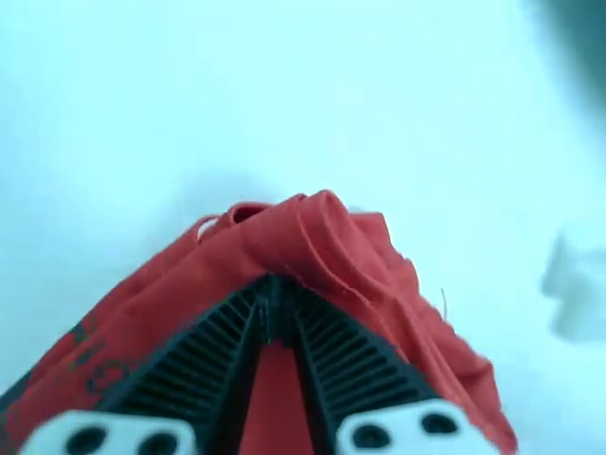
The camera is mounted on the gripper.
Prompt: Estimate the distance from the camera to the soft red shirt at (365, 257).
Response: The camera is 13.4 cm from the soft red shirt at (365, 257).

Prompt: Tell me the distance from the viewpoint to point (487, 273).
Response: About 15.8 cm.

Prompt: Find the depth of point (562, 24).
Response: Close to 14.9 cm.

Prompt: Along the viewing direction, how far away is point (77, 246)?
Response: Approximately 15.9 cm.

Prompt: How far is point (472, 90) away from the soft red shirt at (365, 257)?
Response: approx 7.2 cm

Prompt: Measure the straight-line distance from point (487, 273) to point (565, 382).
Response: Just about 5.2 cm.

